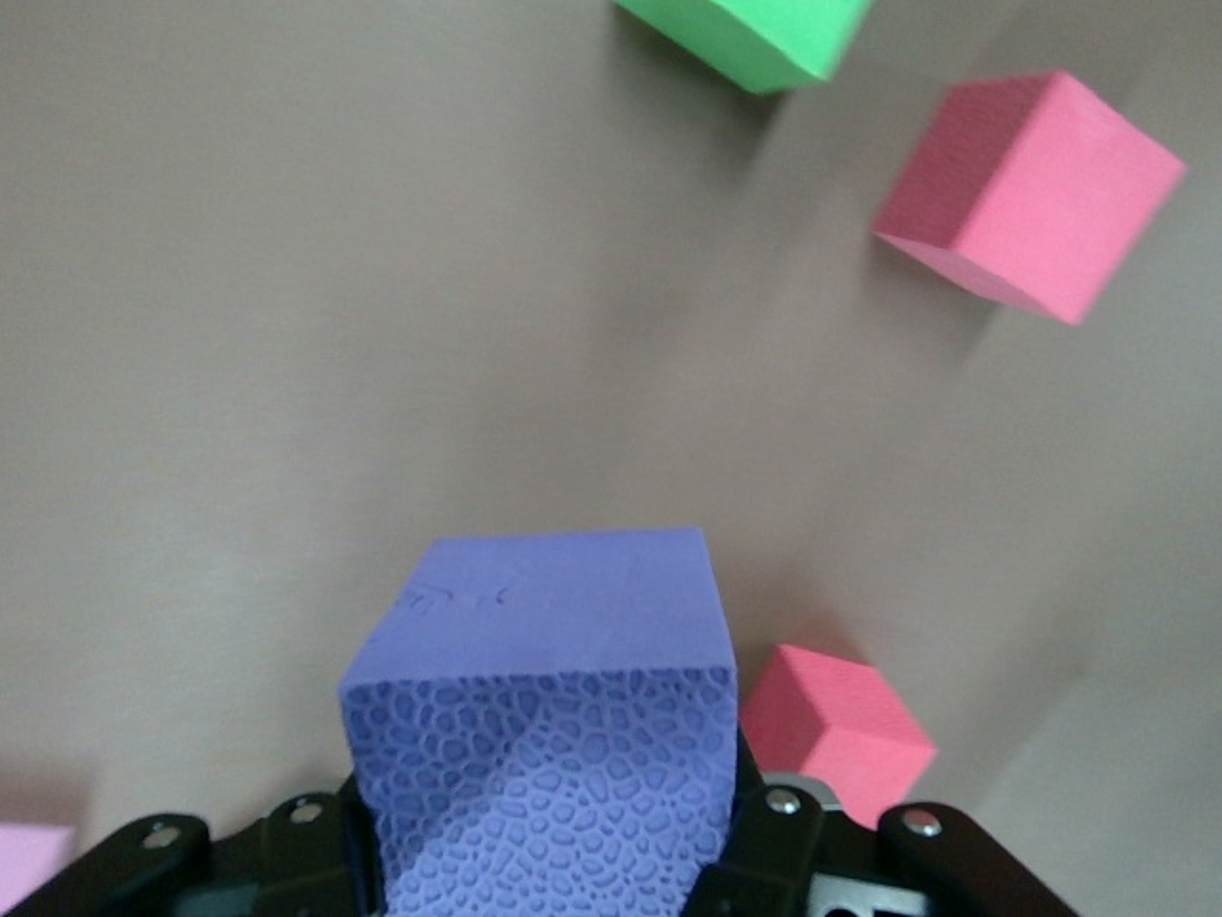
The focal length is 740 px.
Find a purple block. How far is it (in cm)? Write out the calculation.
Location: (541, 698)
Opposite edges: (348, 735), (735, 719)
Span in pixels = sqrt((735 - 348)**2 + (735 - 719)**2) = 387 px
Real span ~ 5.9 cm
Distance from the camera = focal length * real span / span in pixels = 740 * 5.9 / 387 = 11.3 cm
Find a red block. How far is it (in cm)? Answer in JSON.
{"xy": [825, 717], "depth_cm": 32.5}
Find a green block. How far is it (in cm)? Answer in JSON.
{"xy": [774, 46], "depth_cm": 20.4}
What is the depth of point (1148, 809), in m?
0.466
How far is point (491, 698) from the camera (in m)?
0.111
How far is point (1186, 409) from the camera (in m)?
0.347
